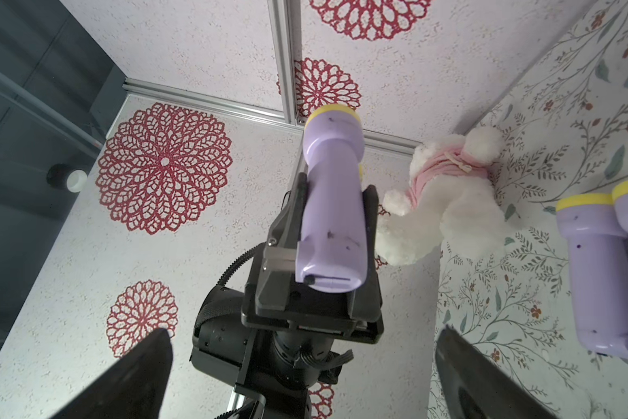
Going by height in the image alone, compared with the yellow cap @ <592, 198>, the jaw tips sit lower.
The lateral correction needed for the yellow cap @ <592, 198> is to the right.
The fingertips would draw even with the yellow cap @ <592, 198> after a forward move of 15 centimeters.
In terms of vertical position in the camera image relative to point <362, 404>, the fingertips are further up.
